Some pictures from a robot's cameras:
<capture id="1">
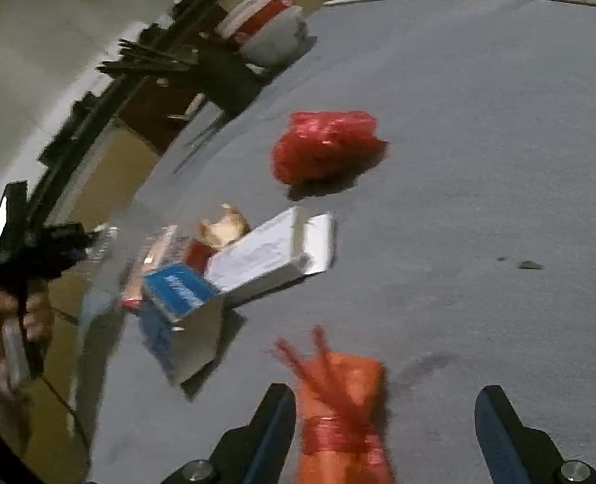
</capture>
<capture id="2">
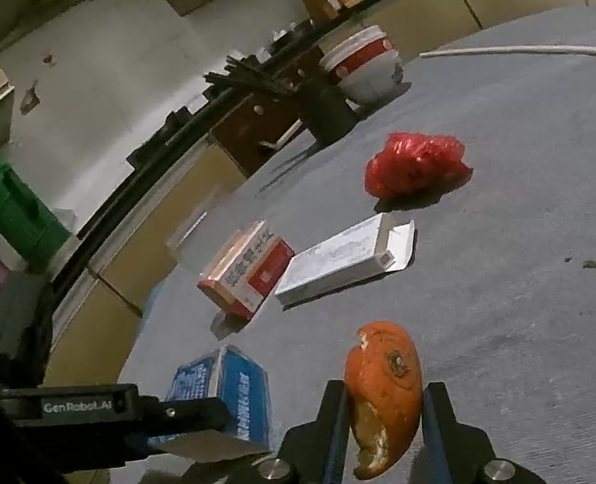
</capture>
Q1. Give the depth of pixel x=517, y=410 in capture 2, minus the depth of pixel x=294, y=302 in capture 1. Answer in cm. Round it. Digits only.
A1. -11

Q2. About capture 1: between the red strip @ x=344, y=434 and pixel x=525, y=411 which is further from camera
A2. red strip @ x=344, y=434

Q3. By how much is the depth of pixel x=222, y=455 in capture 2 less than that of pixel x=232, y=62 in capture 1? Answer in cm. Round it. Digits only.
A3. 30

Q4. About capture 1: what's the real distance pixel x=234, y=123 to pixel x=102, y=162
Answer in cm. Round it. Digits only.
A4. 45

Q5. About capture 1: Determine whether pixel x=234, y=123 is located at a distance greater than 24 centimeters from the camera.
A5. Yep.

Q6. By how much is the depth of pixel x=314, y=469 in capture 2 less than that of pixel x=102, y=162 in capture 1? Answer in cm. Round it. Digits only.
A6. 72

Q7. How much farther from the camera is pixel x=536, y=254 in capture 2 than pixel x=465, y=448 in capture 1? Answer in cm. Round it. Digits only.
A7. 5

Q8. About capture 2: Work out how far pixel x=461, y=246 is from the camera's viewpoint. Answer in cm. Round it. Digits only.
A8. 22

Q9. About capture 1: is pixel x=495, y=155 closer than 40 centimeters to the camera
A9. Yep.

